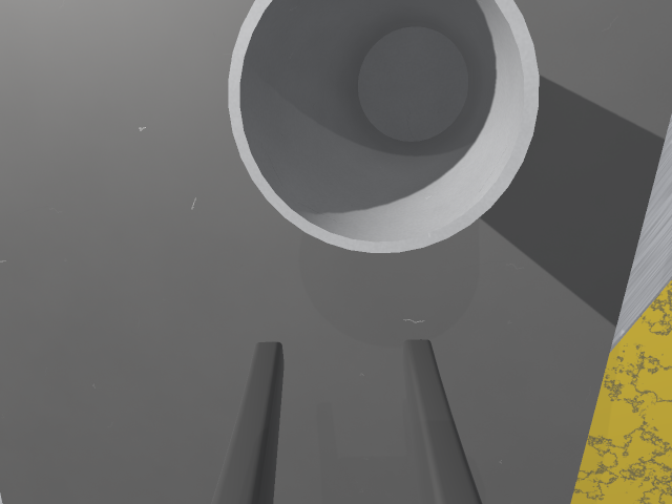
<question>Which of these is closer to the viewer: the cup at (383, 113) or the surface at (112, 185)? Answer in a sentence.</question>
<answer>Looking at the cup at (383, 113) and the surface at (112, 185), what sits nearer the lens is the cup at (383, 113).</answer>
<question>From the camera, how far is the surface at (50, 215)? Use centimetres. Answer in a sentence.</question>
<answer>The estimated depth of the surface at (50, 215) from the camera is 27.9 centimetres.</answer>
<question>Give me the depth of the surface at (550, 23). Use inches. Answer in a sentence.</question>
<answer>The surface at (550, 23) lies at roughly 8.0 inches from the camera.</answer>
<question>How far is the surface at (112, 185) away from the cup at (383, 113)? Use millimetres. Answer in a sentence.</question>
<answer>The cup at (383, 113) lies at a distance from the surface at (112, 185) of about 138 millimetres.</answer>
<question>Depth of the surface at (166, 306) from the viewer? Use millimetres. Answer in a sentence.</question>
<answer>Measured from the camera, the surface at (166, 306) is 282 millimetres away.</answer>
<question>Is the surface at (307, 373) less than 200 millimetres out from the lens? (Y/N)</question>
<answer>N</answer>
